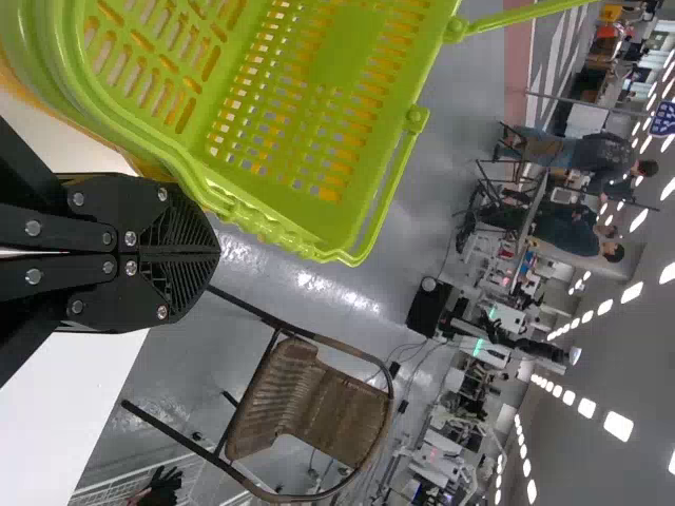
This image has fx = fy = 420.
Distance of the surface at column 426, row 164 relative to the surface at column 152, row 75?
(1) 153cm
(2) 310cm
Answer: 2
In this picture, how far from the camera is the surface at column 152, row 75?
(1) 34cm
(2) 59cm
Answer: 1
Is the gap between the camera and the surface at column 505, row 38 smaller than 200cm?
(1) No
(2) Yes
Answer: 1
How much distance separates the camera from the surface at column 418, row 159?
(1) 308cm
(2) 625cm
(3) 152cm
Answer: 1
Tell me the distance between the surface at column 505, row 38 and the surface at column 418, row 159.
(1) 89cm
(2) 196cm
Answer: 2
Depth of the surface at column 407, row 308 from the viewer?
(1) 619cm
(2) 420cm
(3) 1346cm
(4) 913cm
Answer: 2
What is the distance between the camera and the surface at column 355, row 183?
(1) 51cm
(2) 75cm
(3) 34cm
Answer: 3
